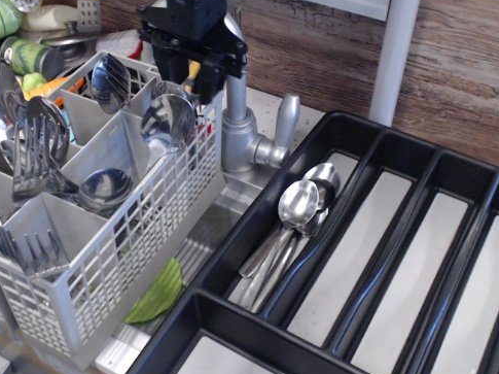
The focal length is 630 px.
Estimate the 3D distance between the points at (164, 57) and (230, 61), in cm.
5.9
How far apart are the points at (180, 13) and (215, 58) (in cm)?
4.5
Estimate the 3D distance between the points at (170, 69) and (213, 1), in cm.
7.8
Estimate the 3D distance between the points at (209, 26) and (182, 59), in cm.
6.1
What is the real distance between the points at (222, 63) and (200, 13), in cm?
4.6
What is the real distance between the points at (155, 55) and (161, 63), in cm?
0.8
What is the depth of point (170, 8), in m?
0.480
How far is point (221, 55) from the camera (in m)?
0.500
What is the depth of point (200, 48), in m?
0.512
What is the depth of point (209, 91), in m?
0.523
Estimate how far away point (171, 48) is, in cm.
52.4
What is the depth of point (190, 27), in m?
0.483
